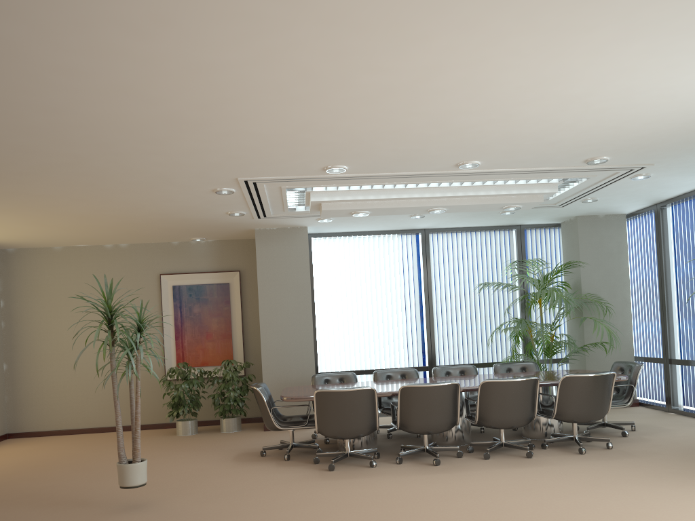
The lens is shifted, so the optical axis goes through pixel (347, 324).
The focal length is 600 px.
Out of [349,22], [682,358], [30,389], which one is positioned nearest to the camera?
[349,22]

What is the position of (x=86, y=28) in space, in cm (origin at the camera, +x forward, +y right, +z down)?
(304, -132, -150)

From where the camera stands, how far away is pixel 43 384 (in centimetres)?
962

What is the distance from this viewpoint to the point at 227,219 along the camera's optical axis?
322 inches

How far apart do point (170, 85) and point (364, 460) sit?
4.30m

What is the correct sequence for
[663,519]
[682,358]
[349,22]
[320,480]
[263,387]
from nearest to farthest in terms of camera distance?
[349,22], [663,519], [320,480], [263,387], [682,358]

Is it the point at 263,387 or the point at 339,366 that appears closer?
the point at 263,387

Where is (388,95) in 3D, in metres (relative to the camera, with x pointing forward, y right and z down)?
(4.12, 0.28, -1.58)

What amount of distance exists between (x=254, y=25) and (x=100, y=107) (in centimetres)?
154

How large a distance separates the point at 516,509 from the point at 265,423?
3.29 metres

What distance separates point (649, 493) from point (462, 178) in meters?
3.65

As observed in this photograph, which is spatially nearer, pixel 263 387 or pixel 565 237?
pixel 263 387

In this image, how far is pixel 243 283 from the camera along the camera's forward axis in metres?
9.89

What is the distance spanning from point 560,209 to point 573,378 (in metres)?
3.43

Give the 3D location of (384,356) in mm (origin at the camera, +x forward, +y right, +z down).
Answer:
(9873, 610, 534)

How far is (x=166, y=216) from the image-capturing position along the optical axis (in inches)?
304

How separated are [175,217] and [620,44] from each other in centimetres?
580

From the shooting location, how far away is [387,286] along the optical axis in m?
9.91

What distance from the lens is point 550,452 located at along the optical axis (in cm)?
651

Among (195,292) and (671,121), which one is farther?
(195,292)

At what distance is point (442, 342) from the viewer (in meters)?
10.0

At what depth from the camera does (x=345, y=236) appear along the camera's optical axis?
9.79m

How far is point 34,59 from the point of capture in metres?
3.33
